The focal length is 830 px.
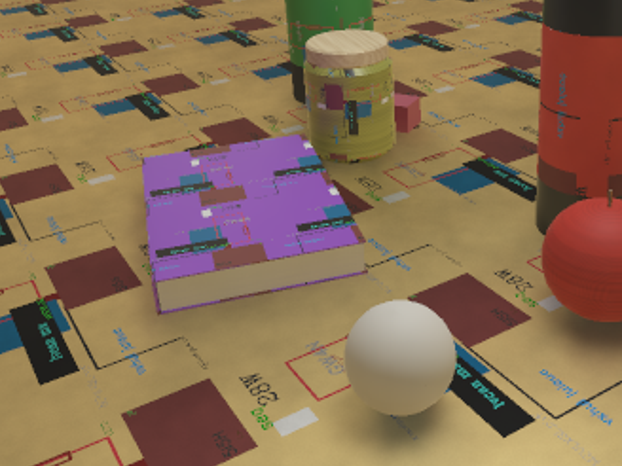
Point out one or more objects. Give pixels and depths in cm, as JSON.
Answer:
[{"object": "ball", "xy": [399, 357], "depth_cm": 39.8}, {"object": "book", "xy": [245, 222], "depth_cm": 57.6}]

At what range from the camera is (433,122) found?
2.540 ft

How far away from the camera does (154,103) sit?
2.880 ft

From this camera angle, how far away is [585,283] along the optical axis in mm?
448

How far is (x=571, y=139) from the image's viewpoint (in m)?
0.519

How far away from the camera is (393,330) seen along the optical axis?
403 millimetres

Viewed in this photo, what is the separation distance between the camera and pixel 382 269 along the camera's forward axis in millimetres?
553

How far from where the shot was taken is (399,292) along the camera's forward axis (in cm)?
52.8

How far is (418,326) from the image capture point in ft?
1.326
